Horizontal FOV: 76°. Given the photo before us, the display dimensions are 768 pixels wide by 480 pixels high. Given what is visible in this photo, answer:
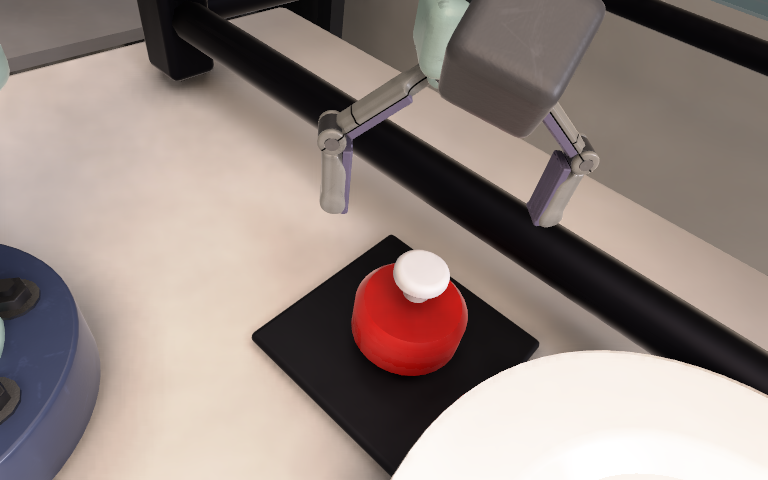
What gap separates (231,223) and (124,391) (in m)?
0.147

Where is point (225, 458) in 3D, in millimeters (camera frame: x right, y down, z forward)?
(-86, 118, 268)

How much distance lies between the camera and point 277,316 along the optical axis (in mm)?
326

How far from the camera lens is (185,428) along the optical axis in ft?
0.905

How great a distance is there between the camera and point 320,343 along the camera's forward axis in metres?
0.316

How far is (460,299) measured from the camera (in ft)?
0.998

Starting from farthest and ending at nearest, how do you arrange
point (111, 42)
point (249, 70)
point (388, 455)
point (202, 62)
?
1. point (111, 42)
2. point (202, 62)
3. point (249, 70)
4. point (388, 455)

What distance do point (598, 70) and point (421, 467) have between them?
1.083 m

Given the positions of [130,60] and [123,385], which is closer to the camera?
[123,385]

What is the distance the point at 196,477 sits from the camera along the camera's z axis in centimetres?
26.0

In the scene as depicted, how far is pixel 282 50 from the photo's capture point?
0.595 m

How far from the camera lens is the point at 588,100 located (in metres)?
1.110

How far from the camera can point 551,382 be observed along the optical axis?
0.723 ft

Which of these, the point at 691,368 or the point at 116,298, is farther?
the point at 116,298

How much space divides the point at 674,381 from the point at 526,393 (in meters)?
0.074

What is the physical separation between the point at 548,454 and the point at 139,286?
27.4 cm

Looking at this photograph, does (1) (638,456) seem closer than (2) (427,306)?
Yes

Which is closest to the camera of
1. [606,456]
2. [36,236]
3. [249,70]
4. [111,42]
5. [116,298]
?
[606,456]

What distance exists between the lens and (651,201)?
112.5 cm

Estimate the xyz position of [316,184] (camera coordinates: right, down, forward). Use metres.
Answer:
(-0.059, -0.049, 0.435)

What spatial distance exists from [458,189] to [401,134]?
0.201 ft

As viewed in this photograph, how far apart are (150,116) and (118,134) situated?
0.123 feet

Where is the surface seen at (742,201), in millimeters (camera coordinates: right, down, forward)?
(724, -78, 1001)
